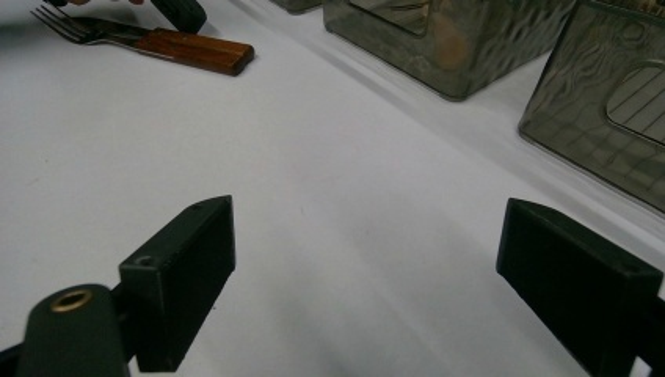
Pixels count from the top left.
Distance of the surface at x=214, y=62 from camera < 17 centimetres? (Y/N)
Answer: N
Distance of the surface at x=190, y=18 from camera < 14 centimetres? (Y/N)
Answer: N
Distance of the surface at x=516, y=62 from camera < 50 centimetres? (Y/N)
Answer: Y
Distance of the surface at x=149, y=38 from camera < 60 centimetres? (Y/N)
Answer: Y
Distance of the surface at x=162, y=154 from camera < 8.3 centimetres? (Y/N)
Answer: N
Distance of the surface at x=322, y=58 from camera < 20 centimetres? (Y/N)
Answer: N
